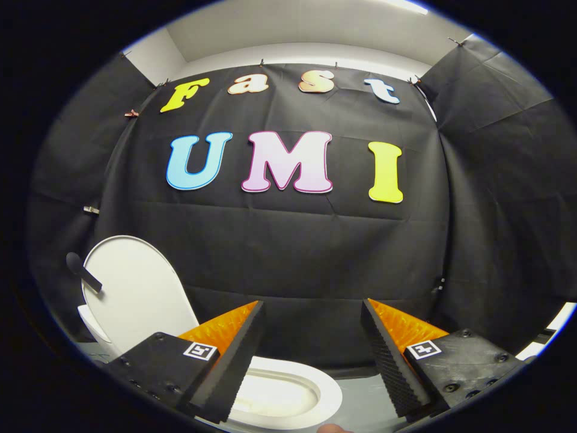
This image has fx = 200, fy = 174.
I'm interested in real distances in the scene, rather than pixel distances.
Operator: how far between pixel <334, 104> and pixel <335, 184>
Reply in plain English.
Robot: Around 537 mm, point to point.
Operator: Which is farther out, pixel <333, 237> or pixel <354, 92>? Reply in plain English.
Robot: Pixel <354, 92> is further away.
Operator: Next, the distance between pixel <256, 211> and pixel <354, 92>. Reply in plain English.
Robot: Roughly 927 mm.
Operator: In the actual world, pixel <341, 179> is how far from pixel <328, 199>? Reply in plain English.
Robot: Around 114 mm.
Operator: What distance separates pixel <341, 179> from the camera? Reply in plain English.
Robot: The depth is 765 mm.
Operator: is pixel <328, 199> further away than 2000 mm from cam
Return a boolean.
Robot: false
